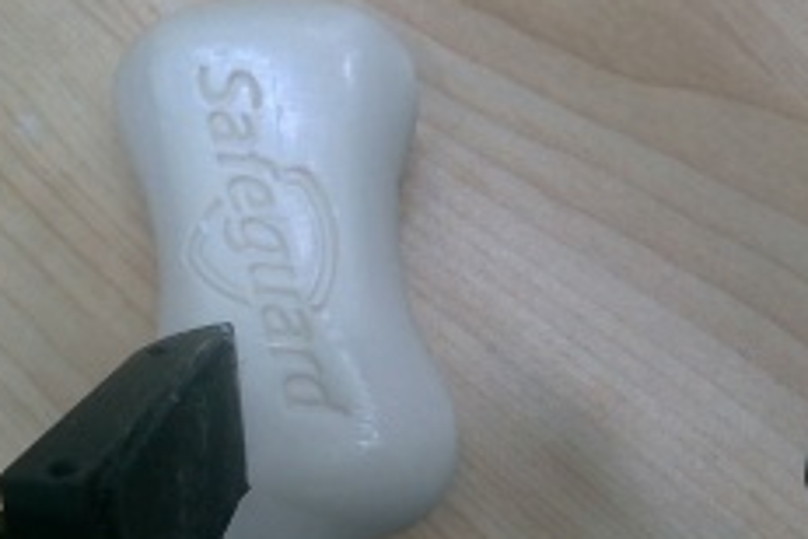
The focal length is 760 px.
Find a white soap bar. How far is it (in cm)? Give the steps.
Location: (264, 89)
Edge pixels: (162, 292), (398, 262)
Size in pixels = √((398 - 162)² + (292 - 262)²) = 238 px
Real size ≈ 3.6 cm
Distance from the camera = focal length × real size / size in pixels = 760 × 3.6 / 238 = 11.5 cm
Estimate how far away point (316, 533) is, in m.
0.114
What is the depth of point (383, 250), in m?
0.121
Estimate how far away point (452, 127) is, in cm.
15.2
